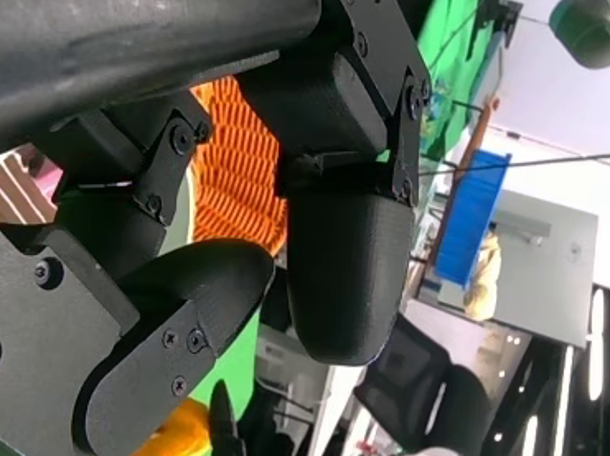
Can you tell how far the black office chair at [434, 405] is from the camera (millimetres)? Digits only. 2159
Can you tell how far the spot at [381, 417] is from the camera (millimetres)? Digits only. 2102
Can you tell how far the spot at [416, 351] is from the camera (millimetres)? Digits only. 2292
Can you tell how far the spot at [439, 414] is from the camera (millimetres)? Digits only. 2130
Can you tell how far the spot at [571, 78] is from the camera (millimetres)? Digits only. 2021
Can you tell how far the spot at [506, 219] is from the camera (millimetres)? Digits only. 1711
